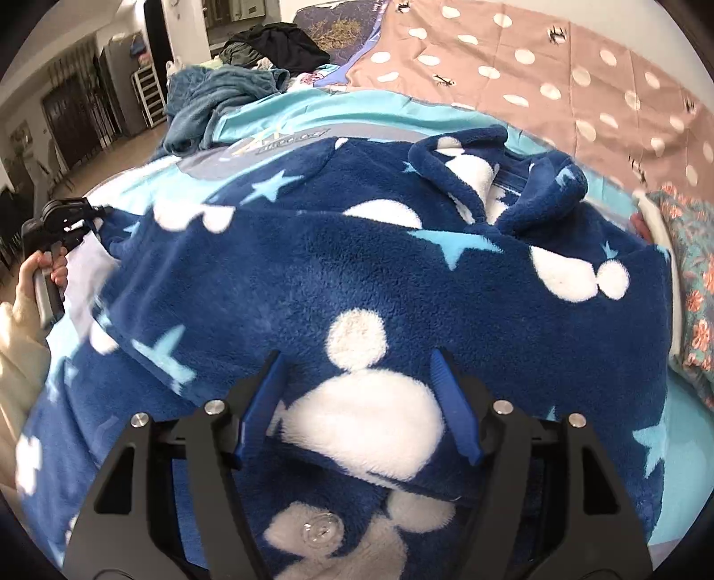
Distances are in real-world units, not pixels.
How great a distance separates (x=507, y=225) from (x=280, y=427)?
0.184 metres

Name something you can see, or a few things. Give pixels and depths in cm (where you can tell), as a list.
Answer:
- floral pillow (694, 286)
- brownish floor (112, 156)
- rumpled teal blanket (210, 103): 55.7 cm
- bed (687, 451)
- white rack (150, 92)

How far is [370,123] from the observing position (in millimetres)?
453

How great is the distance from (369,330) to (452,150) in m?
0.184

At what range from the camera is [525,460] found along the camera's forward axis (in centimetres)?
4.9

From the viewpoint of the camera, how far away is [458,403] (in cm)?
8.2

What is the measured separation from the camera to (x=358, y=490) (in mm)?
90

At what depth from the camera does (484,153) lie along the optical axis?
0.710 feet

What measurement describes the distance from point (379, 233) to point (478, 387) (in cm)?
9.6

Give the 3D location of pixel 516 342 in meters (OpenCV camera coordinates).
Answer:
(0.078, 0.029, 0.116)

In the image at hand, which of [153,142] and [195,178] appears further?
[153,142]

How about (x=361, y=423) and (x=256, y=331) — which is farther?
(x=256, y=331)

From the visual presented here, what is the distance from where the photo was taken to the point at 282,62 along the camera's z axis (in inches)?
29.97

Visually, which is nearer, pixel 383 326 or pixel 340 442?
pixel 340 442

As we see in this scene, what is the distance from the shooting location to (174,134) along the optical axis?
0.562 metres

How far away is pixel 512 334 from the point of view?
11.8cm

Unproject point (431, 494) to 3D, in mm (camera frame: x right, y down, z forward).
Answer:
(28, 80, 79)

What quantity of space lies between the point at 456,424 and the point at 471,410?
11 millimetres
